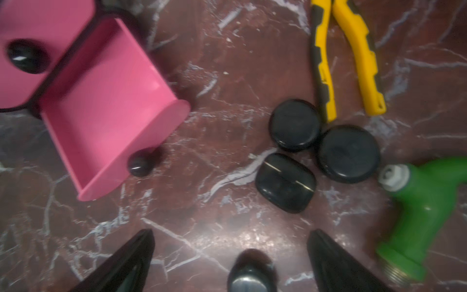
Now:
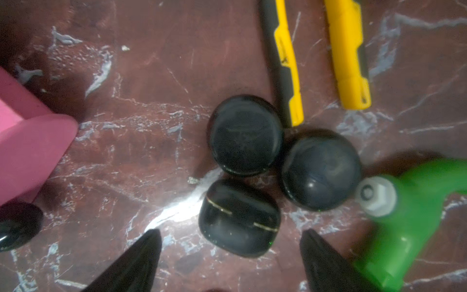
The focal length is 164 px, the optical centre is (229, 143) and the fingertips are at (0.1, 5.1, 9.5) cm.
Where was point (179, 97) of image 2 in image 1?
[252, 101]
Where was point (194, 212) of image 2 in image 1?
[249, 180]
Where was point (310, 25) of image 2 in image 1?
[343, 64]
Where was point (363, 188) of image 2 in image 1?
[385, 172]
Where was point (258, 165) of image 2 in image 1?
[301, 142]
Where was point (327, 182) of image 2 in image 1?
[352, 159]
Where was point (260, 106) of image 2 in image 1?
[306, 105]
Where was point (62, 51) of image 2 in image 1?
[191, 73]
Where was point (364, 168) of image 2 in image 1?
[387, 159]
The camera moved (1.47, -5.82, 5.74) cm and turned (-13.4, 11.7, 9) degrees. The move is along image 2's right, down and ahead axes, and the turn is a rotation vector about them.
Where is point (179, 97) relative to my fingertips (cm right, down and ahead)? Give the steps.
Match in image 1: (252, 101)
Lens distortion: small
With the camera's turn undone = (252, 101) rotated by (13.4, -11.7, -9) degrees = (208, 56)
Parallax in y = 56 − 97 = -41 px
Pixels from centre = 56 − 143 = -87 px
Depth = (focal length × move down − pixels from centre × move ahead) / parallax = (164 × (-5.82) − (-87) × 5.74) / (-41) = (-954.48 − (-499.38)) / (-41) = -455.1 / (-41) = 11.1 cm
Right of the camera ≈ -3.3 cm
Down from the camera ≈ -2.9 cm
From the fingertips = (right, down, depth) − fingertips = (-3.3, -2.9, 11.1) − (0.1, 5.1, 9.5) = (-3.4, -8.0, 1.6) cm
If I closed now, would that point be between the fingertips? no
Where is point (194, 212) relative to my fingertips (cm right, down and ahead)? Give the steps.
Match in image 1: (249, 180)
Lens distortion: small
With the camera's turn undone = (249, 180) rotated by (13.4, -11.7, -9) degrees = (218, 140)
Parallax in y = 140 − 212 = -72 px
Pixels from centre = 140 − 143 = -3 px
Depth = (focal length × move down − pixels from centre × move ahead) / parallax = (164 × (-5.82) − (-3) × 5.74) / (-72) = (-954.48 − (-17.22)) / (-72) = -937.26 / (-72) = 13.0 cm
Right of the camera ≈ -2.8 cm
Down from the camera ≈ 5.1 cm
From the fingertips = (right, down, depth) − fingertips = (-2.8, 5.1, 13.0) − (0.1, 5.1, 9.5) = (-2.9, 0.0, 3.5) cm
If I closed now, would that point be between the fingertips? no
